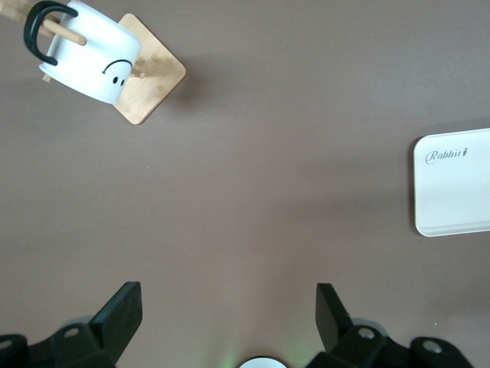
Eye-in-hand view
Input: The handle located at 33,31, left or right of the fingertips, and how much in cm?
Output: 20.6 centimeters to the left
Input: How should I move — left/right, up/down — so the gripper aims at the cup in cm?
Output: 16.0 centimeters to the left; 18.0 centimeters up
Input: How much do I need to move up or down, in my own frame, to center the gripper on the handle located at 33,31 in cm?
Output: 20.7 centimeters up
Input: tcp to the cup along the approach axis, how far
I need it in cm.
Output: 18.3 centimeters
